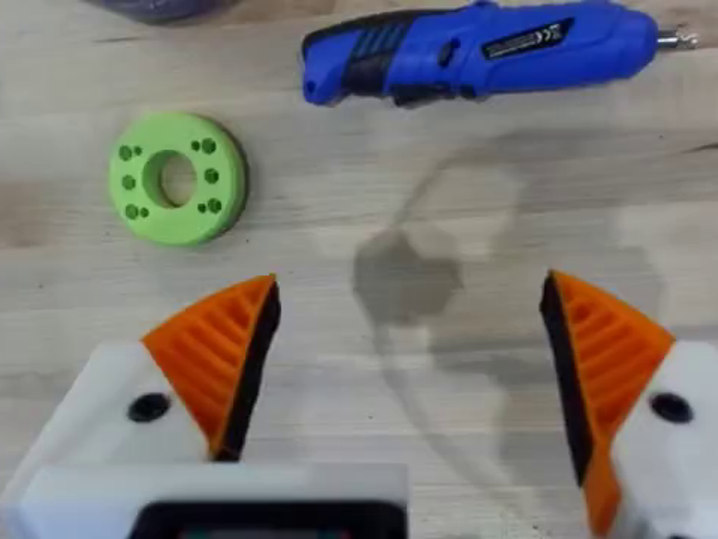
Q1. Give me the depth of the surface at [94, 63]. Give it in m. A rough figure will do.
A1. 0.39

Q2. Give me the depth of the surface at [554, 51]. Give it in m. A rough figure will do.
A2. 0.29

Q3. Give me the depth of the surface at [347, 50]. Give it in m. A rough figure will do.
A3. 0.32

Q4. Give me the depth of the surface at [394, 108]. Give it in m. A rough figure will do.
A4. 0.35

Q5. Give me the depth of the surface at [352, 57]. Give it in m. A rough figure will do.
A5. 0.32

Q6. Give me the depth of the surface at [437, 186]. Give it in m. A rough figure will do.
A6. 0.35

